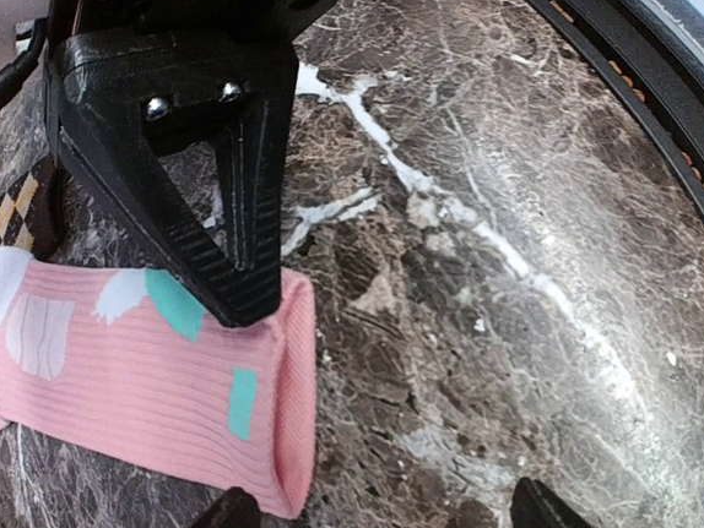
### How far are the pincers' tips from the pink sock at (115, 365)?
127 mm.

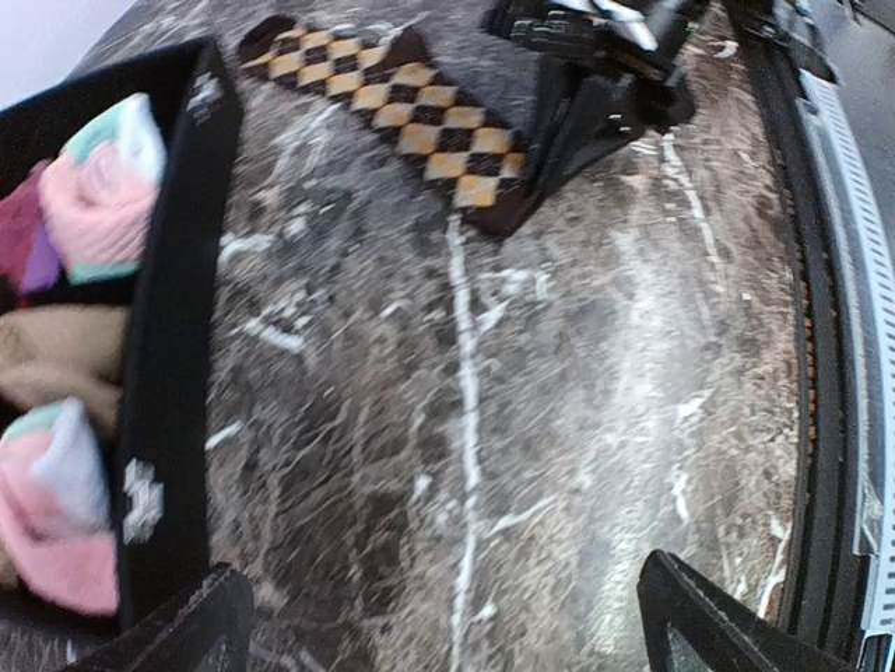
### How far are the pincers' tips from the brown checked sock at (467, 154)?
269 mm.

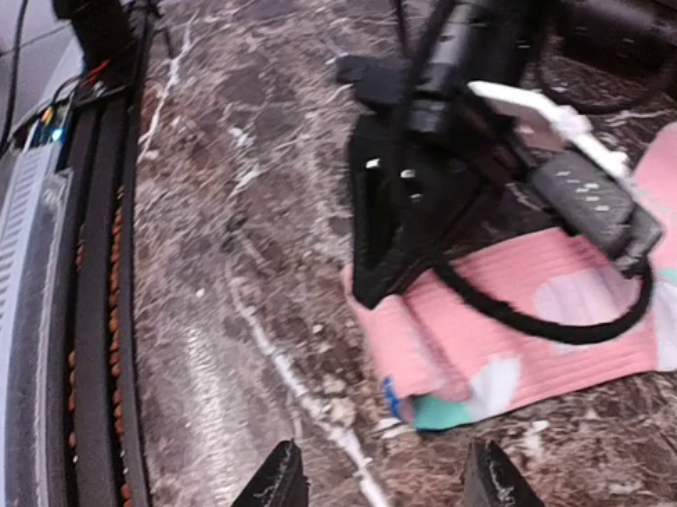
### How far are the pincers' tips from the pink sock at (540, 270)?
160 mm.

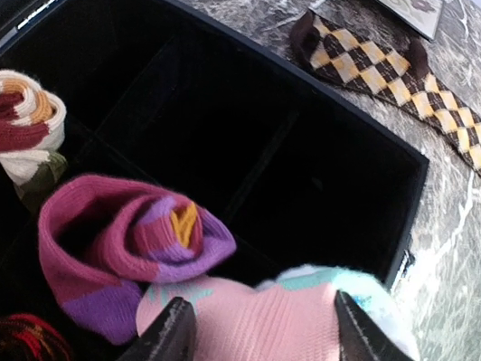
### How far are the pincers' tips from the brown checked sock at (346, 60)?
240 mm.

